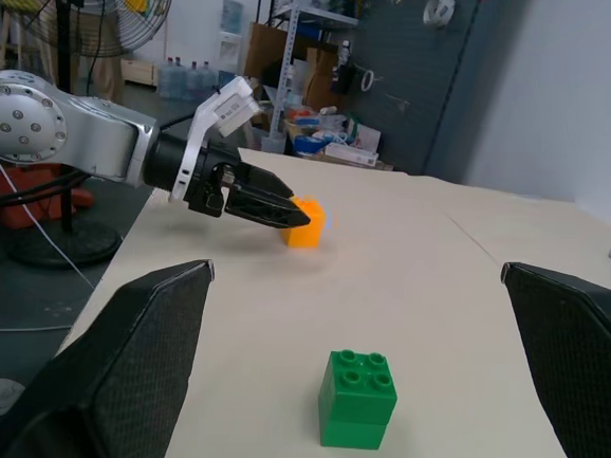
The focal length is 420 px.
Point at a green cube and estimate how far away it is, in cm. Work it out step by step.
Location: (358, 399)
Edge pixels: (354, 447), (360, 353)
Apparent span = sqrt((360 - 354)^2 + (447 - 353)^2) = 94 px
Actual span: about 4.9 cm
Distance = focal length * actual span / apparent span = 420 * 4.9 / 94 = 21.9 cm
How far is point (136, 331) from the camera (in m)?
0.064
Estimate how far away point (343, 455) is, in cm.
21.7
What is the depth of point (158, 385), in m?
0.070
